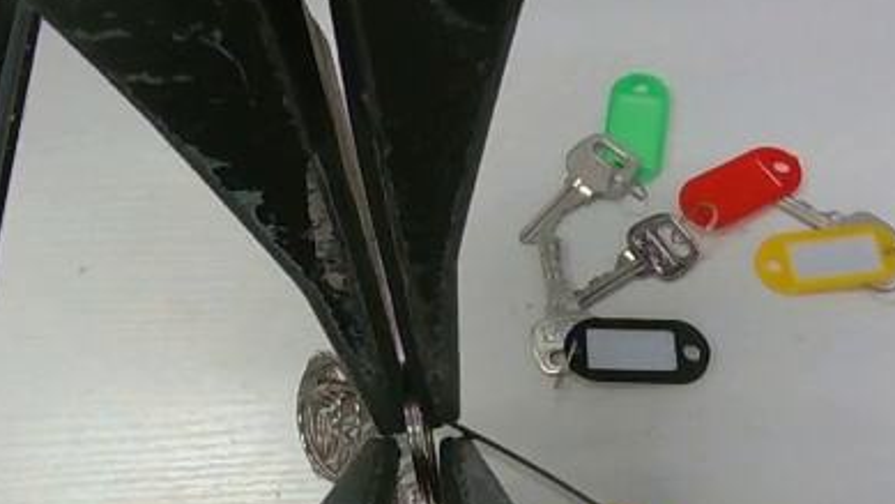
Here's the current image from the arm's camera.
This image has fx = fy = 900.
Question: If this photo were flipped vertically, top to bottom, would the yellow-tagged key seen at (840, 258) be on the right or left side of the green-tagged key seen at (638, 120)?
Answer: right

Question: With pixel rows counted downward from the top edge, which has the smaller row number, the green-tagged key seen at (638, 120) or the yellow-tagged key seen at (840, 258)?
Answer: the green-tagged key

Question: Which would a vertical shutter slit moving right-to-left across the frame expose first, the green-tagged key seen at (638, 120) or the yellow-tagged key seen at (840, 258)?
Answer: the yellow-tagged key

